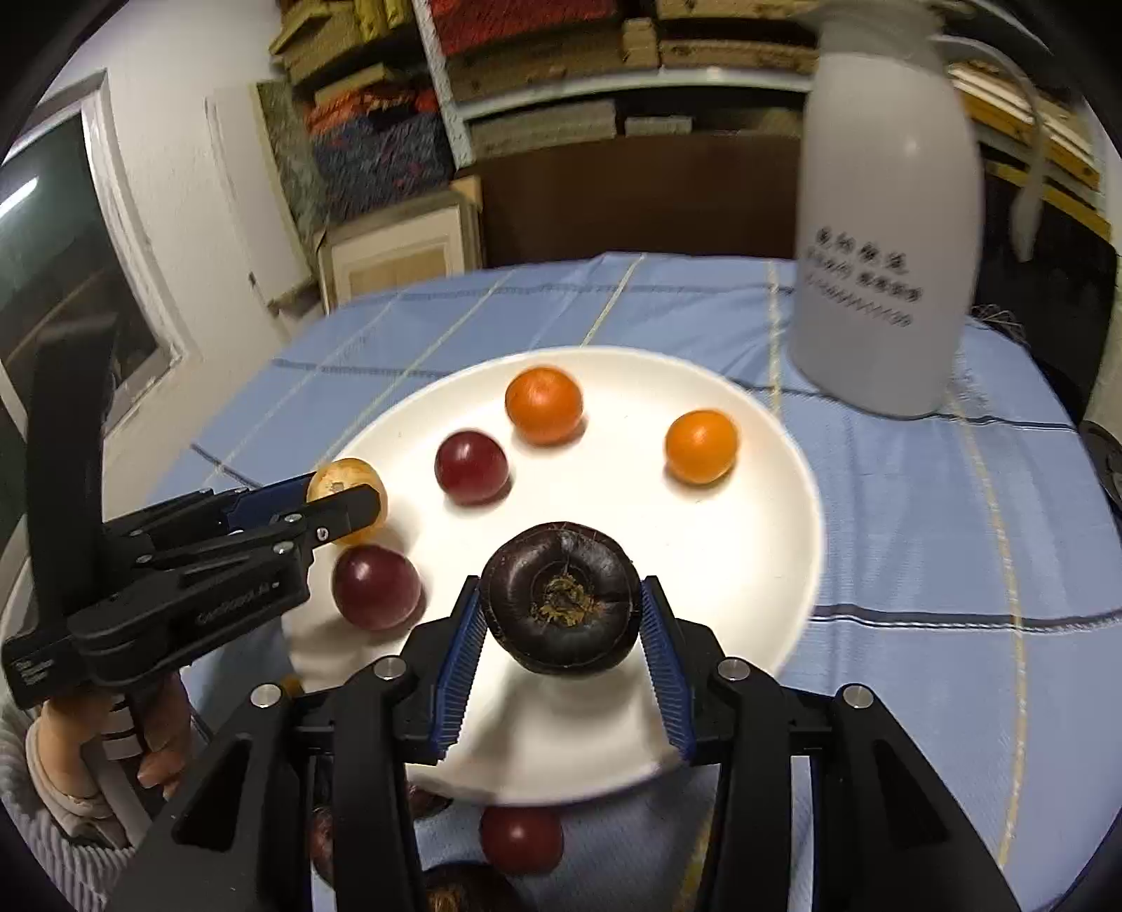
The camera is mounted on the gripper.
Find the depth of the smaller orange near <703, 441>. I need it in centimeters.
19.4 centimeters
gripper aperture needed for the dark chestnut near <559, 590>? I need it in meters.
0.043 meters
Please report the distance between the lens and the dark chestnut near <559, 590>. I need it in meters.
0.110 meters
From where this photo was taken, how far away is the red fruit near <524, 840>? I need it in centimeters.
10.2 centimeters
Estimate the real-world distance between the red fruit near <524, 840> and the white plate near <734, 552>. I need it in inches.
5.7 inches
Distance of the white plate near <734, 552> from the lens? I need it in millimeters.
181 millimeters
